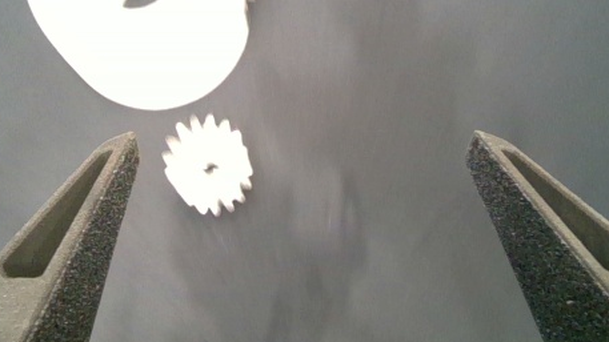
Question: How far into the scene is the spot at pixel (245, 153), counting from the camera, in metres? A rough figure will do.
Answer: Maybe 0.31 metres.

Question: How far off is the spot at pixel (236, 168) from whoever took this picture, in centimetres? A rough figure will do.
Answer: Close to 30 centimetres.

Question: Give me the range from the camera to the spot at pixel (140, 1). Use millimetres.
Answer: About 300 millimetres.

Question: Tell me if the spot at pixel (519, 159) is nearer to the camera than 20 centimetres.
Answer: yes

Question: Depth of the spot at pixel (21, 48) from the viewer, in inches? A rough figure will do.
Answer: Estimated at 12 inches.

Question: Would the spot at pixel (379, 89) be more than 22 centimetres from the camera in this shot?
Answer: yes

